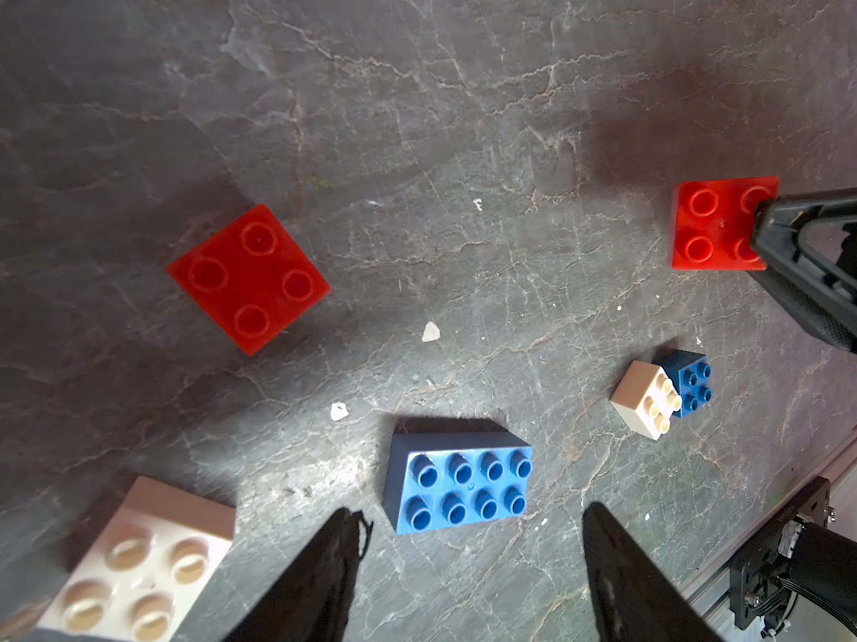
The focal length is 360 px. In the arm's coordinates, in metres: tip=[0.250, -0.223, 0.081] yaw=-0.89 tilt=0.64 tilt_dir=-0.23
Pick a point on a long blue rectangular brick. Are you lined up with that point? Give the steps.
Long blue rectangular brick: pixel (460, 483)
Spot straight below the gripper: (390, 433)
Gap right in the image: about 0.023 m
Gap up in the image: about -0.017 m
Image right, in the arm's axes = (cos(yaw), sin(yaw)) = (cos(-0.89), sin(-0.89)) = (0.629, -0.777)
Image up, in the arm's axes = (-sin(yaw), cos(yaw)) = (0.777, 0.629)
Move = gap right * image right + gap up * image up = 0.023 * (0.629, -0.777) + (-0.017) * (0.777, 0.629) = (0.001, -0.029) m
New position = tip + move = (0.250, -0.223) + (0.001, -0.029) = (0.251, -0.252) m
Length of the move = sqrt(0.001^2 + (-0.029)^2) = 0.029 m
Lined up (within 0.02 m)? 0.029 >= 0.02, so no
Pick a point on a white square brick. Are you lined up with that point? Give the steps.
White square brick: pixel (138, 560)
Spot straight below the gripper: (390, 433)
Gap right in the image: about -0.078 m
Gap up in the image: about -0.012 m
Image right, in the arm's axes = (cos(yaw), sin(yaw)) = (cos(-0.89), sin(-0.89)) = (0.629, -0.777)
Image up, in the arm's axes = (-sin(yaw), cos(yaw)) = (0.777, 0.629)
Move = gap right * image right + gap up * image up = -0.078 * (0.629, -0.777) + (-0.012) * (0.777, 0.629) = (-0.058, 0.053) m
New position = tip + move = (0.250, -0.223) + (-0.058, 0.053) = (0.192, -0.170) m
Length of the move = sqrt((-0.058)^2 + 0.053^2) = 0.079 m
Lined up (within 0.02 m)? 0.079 >= 0.02, so no
